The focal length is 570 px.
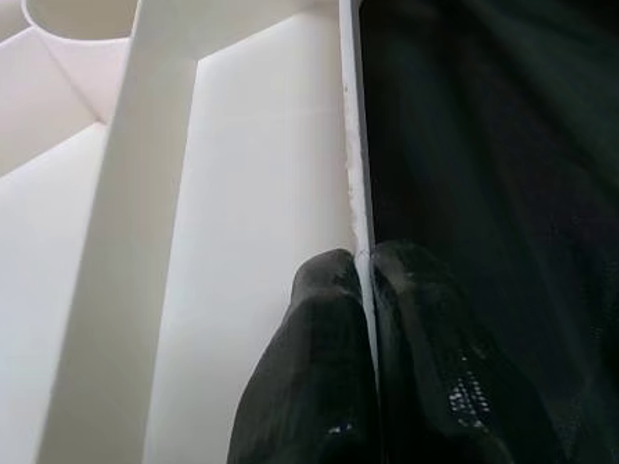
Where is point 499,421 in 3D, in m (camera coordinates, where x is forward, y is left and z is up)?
(0.058, -0.020, -0.020)

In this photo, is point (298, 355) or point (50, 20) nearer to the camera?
point (298, 355)

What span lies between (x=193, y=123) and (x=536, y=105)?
0.14 m

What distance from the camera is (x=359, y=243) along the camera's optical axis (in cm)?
10.2

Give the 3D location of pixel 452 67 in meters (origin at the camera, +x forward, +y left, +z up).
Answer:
(0.250, -0.064, 0.073)

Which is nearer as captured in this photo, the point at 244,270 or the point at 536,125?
the point at 244,270

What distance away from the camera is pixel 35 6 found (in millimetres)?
193

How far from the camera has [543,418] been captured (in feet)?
0.20

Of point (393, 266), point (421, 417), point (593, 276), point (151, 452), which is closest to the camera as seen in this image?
point (421, 417)

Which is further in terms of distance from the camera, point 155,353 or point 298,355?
point 155,353

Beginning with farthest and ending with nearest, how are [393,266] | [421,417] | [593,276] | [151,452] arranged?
[593,276] > [151,452] > [393,266] > [421,417]

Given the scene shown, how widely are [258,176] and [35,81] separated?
8.7 centimetres

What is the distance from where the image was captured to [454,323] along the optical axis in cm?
6.8

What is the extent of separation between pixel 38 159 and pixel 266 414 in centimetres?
18.3

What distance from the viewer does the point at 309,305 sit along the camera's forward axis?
7.3 cm

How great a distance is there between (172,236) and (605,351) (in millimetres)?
134

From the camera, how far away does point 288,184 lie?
0.17 m

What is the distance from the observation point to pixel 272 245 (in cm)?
15.8

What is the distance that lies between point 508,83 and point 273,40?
10.3 cm

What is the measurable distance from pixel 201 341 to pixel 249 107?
0.09 m

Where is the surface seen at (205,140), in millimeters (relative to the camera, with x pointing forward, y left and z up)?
(195, 36, 31)

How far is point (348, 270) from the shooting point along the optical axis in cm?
8.7

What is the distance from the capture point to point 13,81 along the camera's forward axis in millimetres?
192
